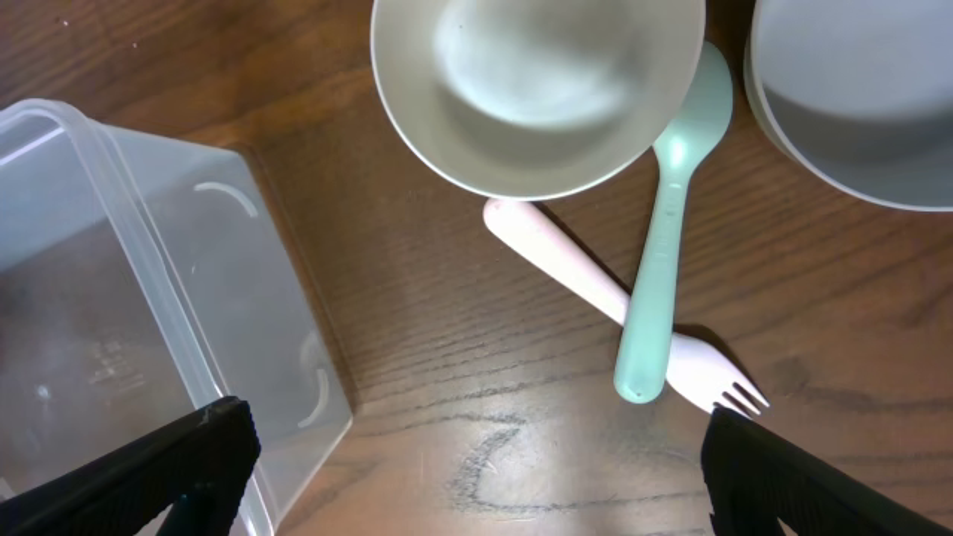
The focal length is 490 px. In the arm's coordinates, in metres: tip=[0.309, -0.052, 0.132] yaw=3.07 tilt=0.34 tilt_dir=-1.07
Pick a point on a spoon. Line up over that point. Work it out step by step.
Spoon: at (690, 139)
Where the gripper would land: (530, 297)
Error right in the image: about 0.067 m
Error up in the image: about 0.073 m
Image right, in the arm's axes = (cos(yaw), sin(yaw)) = (cos(3.07), sin(3.07)) = (-0.997, 0.072)
Image up, in the arm's axes = (-sin(yaw), cos(yaw)) = (-0.072, -0.997)
Move = error right * image right + error up * image up = 0.067 * (-0.997, 0.072) + 0.073 * (-0.072, -0.997) = (-0.072, -0.068) m
Goal = tip + move = (0.309, -0.052) + (-0.072, -0.068) = (0.237, -0.120) m
Distance to move = sqrt((-0.072)^2 + (-0.068)^2) = 0.099 m
Lined up already (within 0.02 m)? 0.099 >= 0.02, so no
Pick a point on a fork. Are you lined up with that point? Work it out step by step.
Fork: at (706, 378)
Where the gripper would land: (530, 297)
Error right in the image: about 0.081 m
Error up in the image: about -0.032 m
Image right, in the arm's axes = (cos(yaw), sin(yaw)) = (cos(3.07), sin(3.07)) = (-0.997, 0.072)
Image up, in the arm's axes = (-sin(yaw), cos(yaw)) = (-0.072, -0.997)
Move = error right * image right + error up * image up = 0.081 * (-0.997, 0.072) + (-0.032) * (-0.072, -0.997) = (-0.078, 0.038) m
Goal = tip + move = (0.309, -0.052) + (-0.078, 0.038) = (0.231, -0.014) m
Distance to move = sqrt((-0.078)^2 + 0.038^2) = 0.087 m
Lined up (within 0.02 m)? 0.087 >= 0.02, so no
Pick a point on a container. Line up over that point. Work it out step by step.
Container: at (97, 289)
Where the gripper would land: (530, 297)
Error right in the image: about -0.256 m
Error up in the image: about -0.007 m
Image right, in the arm's axes = (cos(yaw), sin(yaw)) = (cos(3.07), sin(3.07)) = (-0.997, 0.072)
Image up, in the arm's axes = (-sin(yaw), cos(yaw)) = (-0.072, -0.997)
Move = error right * image right + error up * image up = -0.256 * (-0.997, 0.072) + (-0.007) * (-0.072, -0.997) = (0.256, -0.011) m
Goal = tip + move = (0.309, -0.052) + (0.256, -0.011) = (0.565, -0.063) m
Distance to move = sqrt(0.256^2 + (-0.011)^2) = 0.256 m
Lined up already (within 0.02 m)? 0.256 >= 0.02, so no
